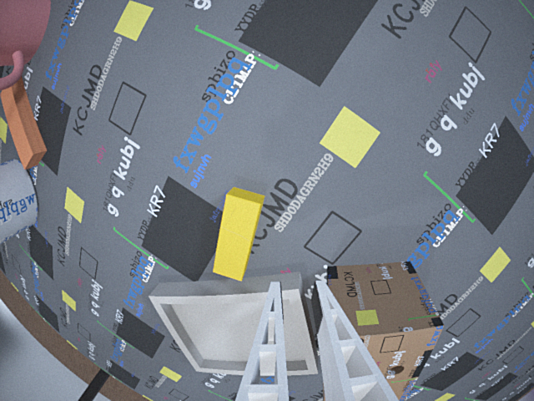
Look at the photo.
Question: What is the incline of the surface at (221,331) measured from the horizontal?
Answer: 0 deg

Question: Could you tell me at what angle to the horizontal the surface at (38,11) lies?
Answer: 90 deg

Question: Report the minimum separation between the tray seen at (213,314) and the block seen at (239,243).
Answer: 7 millimetres

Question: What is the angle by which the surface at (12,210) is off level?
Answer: 90 deg

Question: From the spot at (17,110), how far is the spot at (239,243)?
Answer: 225 millimetres

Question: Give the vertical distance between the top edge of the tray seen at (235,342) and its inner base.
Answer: 11 millimetres

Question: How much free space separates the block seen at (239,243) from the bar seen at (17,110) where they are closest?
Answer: 176 millimetres

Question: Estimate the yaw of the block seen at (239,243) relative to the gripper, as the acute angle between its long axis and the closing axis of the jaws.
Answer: 77 deg

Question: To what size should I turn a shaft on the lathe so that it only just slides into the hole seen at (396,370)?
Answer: 9 millimetres

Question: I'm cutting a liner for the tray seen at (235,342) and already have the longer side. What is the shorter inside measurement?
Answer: 80 millimetres

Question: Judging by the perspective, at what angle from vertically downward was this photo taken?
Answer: 22 deg

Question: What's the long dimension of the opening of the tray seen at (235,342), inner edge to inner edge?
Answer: 97 millimetres

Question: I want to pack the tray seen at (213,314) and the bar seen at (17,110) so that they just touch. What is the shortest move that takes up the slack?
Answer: 154 millimetres

